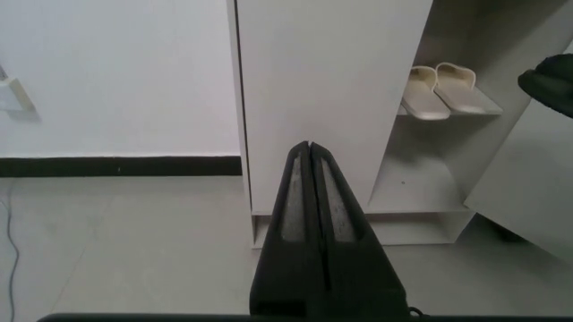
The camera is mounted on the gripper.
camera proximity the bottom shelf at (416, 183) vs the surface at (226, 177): bottom shelf at (416, 183)
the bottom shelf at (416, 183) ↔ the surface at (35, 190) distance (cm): 109.6
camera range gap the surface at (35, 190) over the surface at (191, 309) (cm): 23.0
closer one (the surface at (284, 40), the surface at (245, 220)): surface at (284, 40)
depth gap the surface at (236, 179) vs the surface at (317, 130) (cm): 41.5
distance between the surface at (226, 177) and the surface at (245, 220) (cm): 17.7
